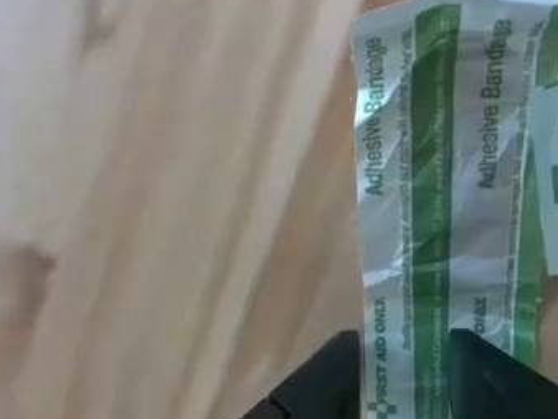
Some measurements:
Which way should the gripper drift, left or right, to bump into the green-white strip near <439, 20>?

Right

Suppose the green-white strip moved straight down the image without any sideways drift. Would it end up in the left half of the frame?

No

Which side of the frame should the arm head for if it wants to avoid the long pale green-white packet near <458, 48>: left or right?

Left

